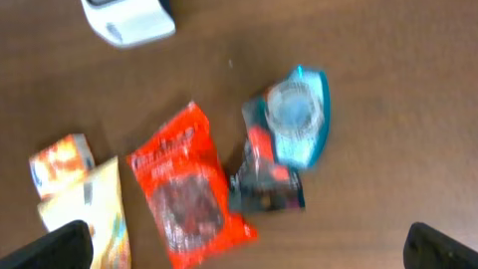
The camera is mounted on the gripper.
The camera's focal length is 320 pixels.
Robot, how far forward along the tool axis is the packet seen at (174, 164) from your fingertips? Approx. 220 millimeters.
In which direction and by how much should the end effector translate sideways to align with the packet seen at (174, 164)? Approximately 77 millimeters left.
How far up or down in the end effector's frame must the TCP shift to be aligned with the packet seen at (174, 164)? Go 114 millimeters down.
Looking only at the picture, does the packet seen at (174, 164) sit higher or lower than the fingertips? The packet seen at (174, 164) is higher in the picture.
